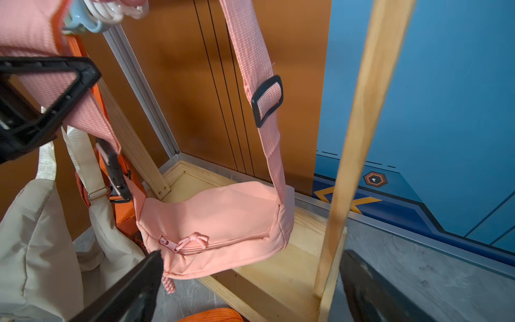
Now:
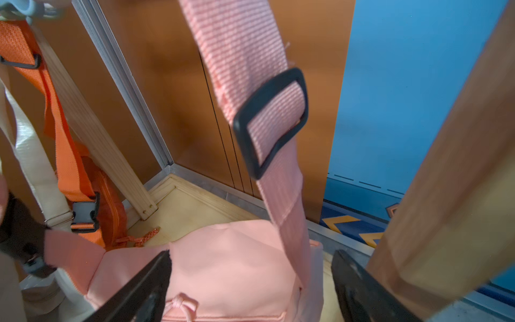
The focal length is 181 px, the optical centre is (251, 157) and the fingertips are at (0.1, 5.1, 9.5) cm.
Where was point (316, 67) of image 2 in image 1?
[303, 63]
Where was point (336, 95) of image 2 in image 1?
[320, 86]
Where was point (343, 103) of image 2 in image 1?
[326, 92]
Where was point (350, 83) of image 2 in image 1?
[331, 74]
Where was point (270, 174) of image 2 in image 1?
[264, 127]
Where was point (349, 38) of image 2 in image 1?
[328, 37]
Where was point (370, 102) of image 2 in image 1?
[346, 90]
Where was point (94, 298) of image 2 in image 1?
[143, 225]
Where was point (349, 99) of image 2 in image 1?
[330, 88]
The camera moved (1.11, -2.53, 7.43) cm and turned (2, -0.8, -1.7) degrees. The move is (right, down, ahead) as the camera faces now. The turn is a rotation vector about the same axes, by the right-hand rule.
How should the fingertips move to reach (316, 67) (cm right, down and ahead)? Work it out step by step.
Match in image 1: (303, 63)
Lens distortion: small
With the camera's turn undone = (303, 63) rotated by (-2, 0.8, 1.7) degrees = (307, 72)
Disparity in x = 307 - 316 = -9 px, too small to triangulate
Estimated depth ≈ 27.1 cm
Right of the camera ≈ 9.7 cm
Down from the camera ≈ -12.6 cm
Offset = (right, down, depth) - fingertips = (9.7, -12.6, 27.1) - (0.1, 5.1, 9.5) = (9.6, -17.7, 17.6) cm
Is that point where the fingertips would close? no
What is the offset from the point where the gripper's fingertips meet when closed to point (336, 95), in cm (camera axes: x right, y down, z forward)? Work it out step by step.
Match in image 1: (320, 86)
Lens distortion: small
With the camera's turn undone = (320, 86) rotated by (-2, 0.8, 1.7) degrees = (324, 95)
Disparity in x = 324 - 336 = -12 px
Pixels from centre = 324 - 251 = 73 px
Depth = (focal length * move right - pixels from centre * move ahead) / disparity = (181 * 1.11 - 73 * 7.43) / (-12) = (200.91 - 542.39) / (-12) = -341.48 / (-12) = 28.5 cm
Right of the camera ≈ 13.3 cm
Down from the camera ≈ -9.0 cm
Offset = (right, down, depth) - fingertips = (13.3, -9.0, 28.5) - (0.1, 5.1, 9.5) = (13.2, -14.1, 19.0) cm
Is that point where the fingertips would close? no
